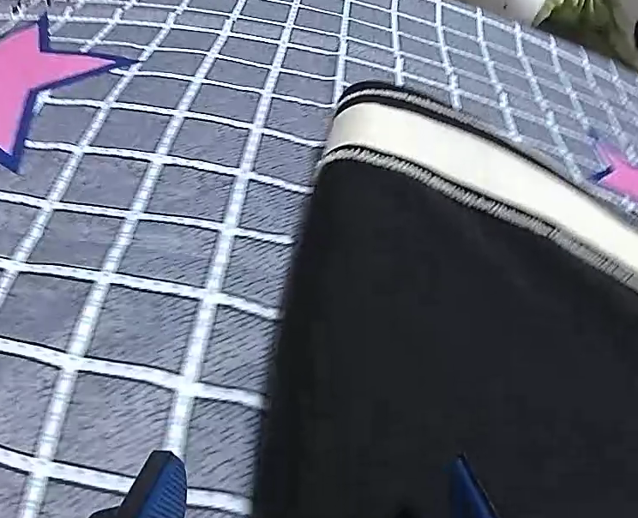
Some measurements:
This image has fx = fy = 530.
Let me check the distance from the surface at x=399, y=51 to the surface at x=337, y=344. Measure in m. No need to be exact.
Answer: 0.30
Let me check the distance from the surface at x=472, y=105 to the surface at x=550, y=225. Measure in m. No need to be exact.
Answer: 0.17
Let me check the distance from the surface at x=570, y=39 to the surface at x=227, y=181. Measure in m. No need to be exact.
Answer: 0.51
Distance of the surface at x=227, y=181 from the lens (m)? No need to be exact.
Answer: 0.24
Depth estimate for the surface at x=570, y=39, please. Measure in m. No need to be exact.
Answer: 0.54
